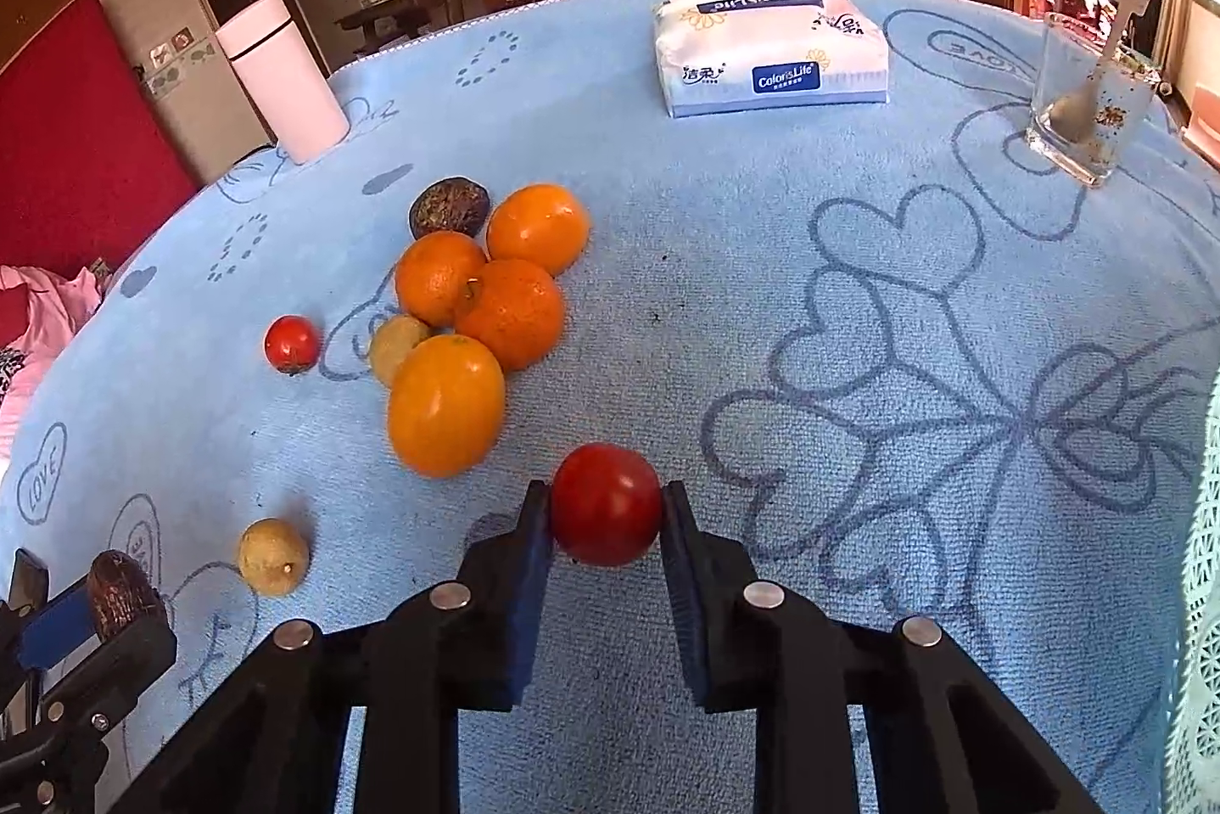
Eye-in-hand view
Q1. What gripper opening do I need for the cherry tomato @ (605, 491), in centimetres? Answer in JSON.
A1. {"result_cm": 2.5}

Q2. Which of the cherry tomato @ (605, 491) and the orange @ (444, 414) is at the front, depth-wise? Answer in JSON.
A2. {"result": "cherry tomato"}

